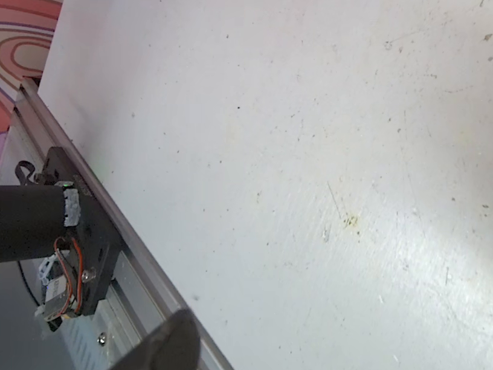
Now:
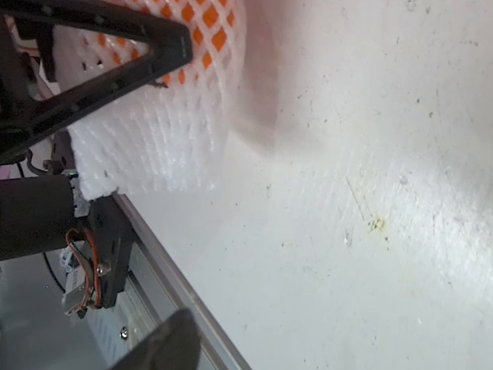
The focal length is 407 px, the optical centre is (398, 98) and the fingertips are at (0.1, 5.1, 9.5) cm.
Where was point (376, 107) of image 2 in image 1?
[356, 125]
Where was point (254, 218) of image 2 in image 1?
[242, 222]
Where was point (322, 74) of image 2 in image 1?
[313, 98]
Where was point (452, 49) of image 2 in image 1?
[417, 80]
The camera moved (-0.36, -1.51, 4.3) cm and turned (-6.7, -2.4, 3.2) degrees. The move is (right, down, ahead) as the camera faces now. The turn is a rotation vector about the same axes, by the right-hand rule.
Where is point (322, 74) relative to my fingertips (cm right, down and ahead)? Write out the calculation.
In image 1: (313, 98)
Lens distortion: small, but non-square pixels can throw off triangulation
Depth ≈ 19.8 cm
Right of the camera = (x - centre x) * depth / focal length = (322 - 398) * 19.8 / 407 = -3.7 cm
Down from the camera = (y - centre y) * depth / focal length = (74 - 98) * 19.8 / 407 = -1.2 cm
Offset = (right, down, depth) - fingertips = (-3.7, -1.2, 19.8) - (0.1, 5.1, 9.5) = (-3.8, -6.3, 10.3) cm
Between the fingers? no
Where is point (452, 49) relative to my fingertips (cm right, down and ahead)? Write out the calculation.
In image 1: (417, 80)
Lens distortion: small
Corrected for the turn = (417, 80) rotated by (6.7, 2.4, -3.2) degrees = (432, 30)
Shift in x = 432 - 452 = -20 px
Pixels from centre = 432 - 398 = 34 px
Depth = (focal length * move right - pixels from centre * move ahead) / shift = (407 * (-0.36) - 34 * 4.3) / (-20) = (-146.52 - 146.2) / (-20) = -292.72 / (-20) = 14.6 cm
Right of the camera = (x - centre x) * depth / focal length = (452 - 398) * 14.6 / 407 = 1.9 cm
Down from the camera = (y - centre y) * depth / focal length = (49 - 98) * 14.6 / 407 = -1.8 cm
Offset = (right, down, depth) - fingertips = (1.9, -1.8, 14.6) - (0.1, 5.1, 9.5) = (1.8, -6.9, 5.1) cm
Between the fingers? no
